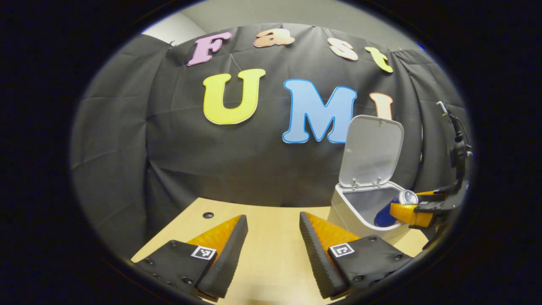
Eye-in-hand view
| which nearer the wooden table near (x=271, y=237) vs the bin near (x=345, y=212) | the bin |
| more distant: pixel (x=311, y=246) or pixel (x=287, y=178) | pixel (x=287, y=178) |
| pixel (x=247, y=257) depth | 33.4 cm |
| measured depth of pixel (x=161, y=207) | 74.5 cm |
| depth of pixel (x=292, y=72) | 58.5 cm |
